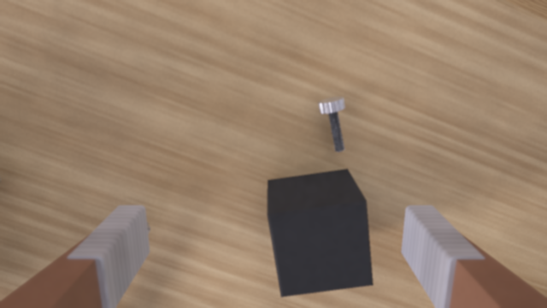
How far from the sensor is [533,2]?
2.415 ft

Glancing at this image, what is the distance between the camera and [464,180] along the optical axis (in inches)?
6.09

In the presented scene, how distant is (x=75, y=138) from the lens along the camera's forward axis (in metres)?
0.15

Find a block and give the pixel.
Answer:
(319, 233)

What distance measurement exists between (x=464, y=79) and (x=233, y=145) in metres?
0.09

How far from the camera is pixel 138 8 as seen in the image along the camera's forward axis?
0.439 ft

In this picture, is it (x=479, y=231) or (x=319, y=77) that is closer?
(x=319, y=77)

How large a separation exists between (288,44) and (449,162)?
0.08 metres

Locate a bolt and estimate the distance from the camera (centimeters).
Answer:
(334, 119), 14.0 centimeters

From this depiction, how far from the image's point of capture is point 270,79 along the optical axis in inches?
5.58

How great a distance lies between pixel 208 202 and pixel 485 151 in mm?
115

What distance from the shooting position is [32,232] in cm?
16.0

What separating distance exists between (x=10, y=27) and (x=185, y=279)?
0.12 m

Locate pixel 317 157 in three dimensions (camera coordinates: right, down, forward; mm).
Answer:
(18, 2, 151)

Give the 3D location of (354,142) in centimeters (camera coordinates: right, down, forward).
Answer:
(3.2, -0.5, 14.9)

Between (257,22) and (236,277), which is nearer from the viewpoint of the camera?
(257,22)

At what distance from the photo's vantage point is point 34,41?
13.7 centimetres

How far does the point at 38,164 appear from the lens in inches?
5.94
